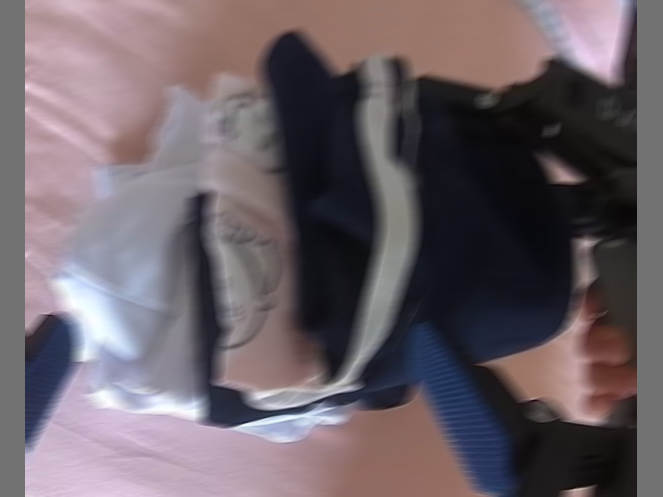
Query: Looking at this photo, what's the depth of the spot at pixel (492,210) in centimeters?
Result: 14.0 cm.
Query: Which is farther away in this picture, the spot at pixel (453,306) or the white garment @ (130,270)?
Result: The white garment @ (130,270).
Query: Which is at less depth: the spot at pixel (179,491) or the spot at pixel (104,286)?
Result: The spot at pixel (104,286).
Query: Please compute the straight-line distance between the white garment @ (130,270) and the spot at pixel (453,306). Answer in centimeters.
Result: 12.3 cm.
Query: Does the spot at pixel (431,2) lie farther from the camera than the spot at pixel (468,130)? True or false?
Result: True.
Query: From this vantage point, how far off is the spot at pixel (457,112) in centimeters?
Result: 14.5 cm.
